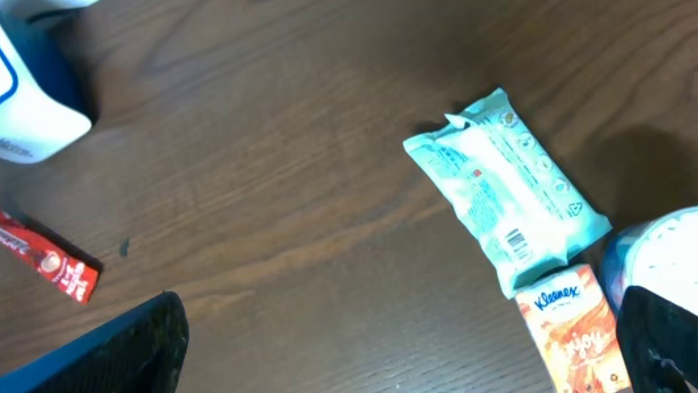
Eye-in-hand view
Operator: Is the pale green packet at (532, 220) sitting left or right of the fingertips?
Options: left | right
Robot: right
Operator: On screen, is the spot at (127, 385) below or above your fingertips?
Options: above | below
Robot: below
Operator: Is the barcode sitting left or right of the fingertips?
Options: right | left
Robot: right
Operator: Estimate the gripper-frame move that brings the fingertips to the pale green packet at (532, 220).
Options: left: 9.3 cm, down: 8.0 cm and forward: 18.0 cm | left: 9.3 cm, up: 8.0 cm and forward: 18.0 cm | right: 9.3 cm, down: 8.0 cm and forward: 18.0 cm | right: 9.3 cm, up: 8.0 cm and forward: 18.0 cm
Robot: right: 9.3 cm, down: 8.0 cm and forward: 18.0 cm
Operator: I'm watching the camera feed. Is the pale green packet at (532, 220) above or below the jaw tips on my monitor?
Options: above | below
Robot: above
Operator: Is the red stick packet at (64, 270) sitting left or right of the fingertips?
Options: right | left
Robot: left
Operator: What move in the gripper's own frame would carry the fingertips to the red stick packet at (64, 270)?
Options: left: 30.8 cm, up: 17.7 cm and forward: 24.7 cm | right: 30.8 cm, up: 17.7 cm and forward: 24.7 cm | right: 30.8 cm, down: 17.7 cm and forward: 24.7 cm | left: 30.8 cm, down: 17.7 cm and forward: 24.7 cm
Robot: left: 30.8 cm, down: 17.7 cm and forward: 24.7 cm
